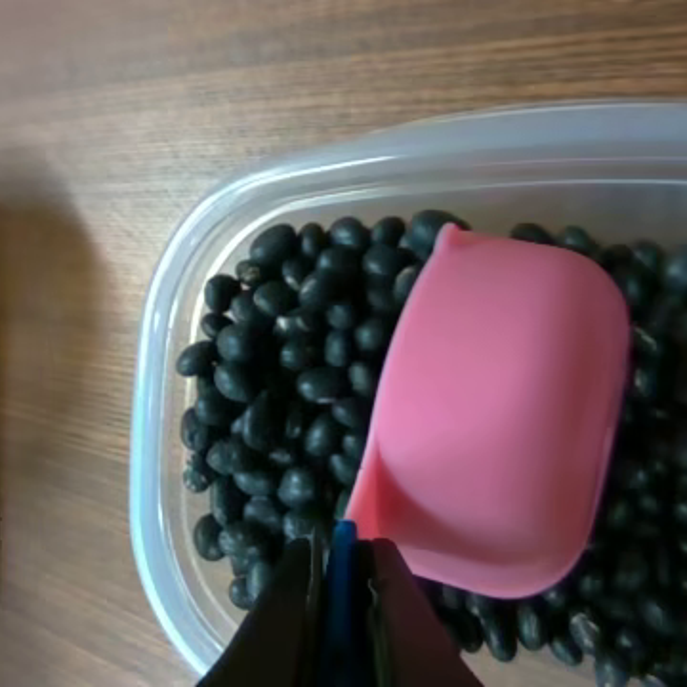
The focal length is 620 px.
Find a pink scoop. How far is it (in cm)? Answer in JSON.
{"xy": [485, 466], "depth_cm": 10.8}
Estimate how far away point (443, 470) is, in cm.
10.9
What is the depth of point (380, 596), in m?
0.073
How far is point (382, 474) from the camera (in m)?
0.110
